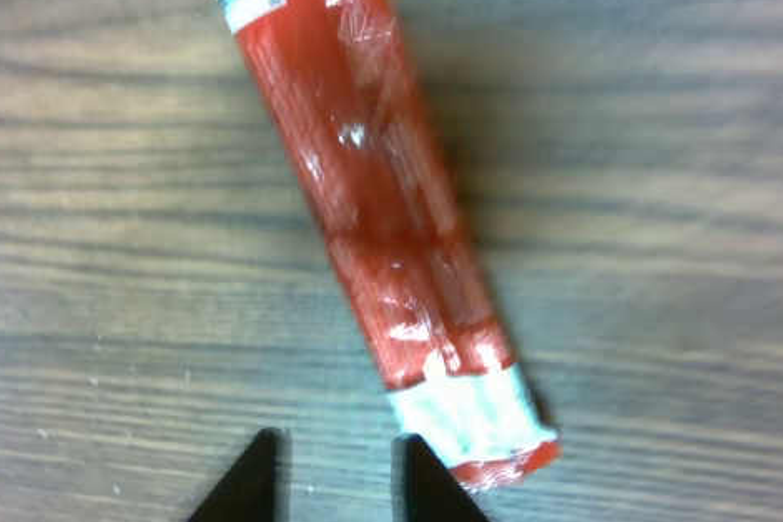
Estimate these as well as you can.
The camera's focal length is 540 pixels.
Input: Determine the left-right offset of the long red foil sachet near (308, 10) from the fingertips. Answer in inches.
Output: left 0.3 inches
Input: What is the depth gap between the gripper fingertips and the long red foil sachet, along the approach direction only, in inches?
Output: roughly 1.5 inches
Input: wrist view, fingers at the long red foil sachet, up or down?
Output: up
